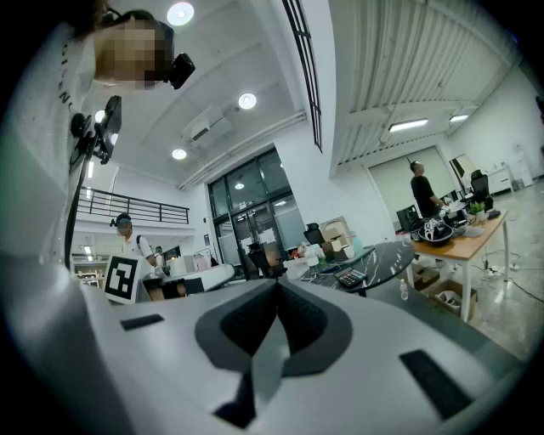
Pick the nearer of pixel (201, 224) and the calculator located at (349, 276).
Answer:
I'd say the calculator located at (349, 276).
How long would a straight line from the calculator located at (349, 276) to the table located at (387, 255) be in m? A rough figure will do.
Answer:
Close to 0.3m.
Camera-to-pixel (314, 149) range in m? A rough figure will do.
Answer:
Roughly 3.8m.
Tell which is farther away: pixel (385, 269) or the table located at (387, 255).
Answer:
The more distant is the table located at (387, 255).
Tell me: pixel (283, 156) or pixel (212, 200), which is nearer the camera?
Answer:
It's pixel (283, 156).
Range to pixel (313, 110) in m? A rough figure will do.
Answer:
About 2.5m.
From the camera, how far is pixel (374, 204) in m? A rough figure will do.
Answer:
3.1m.
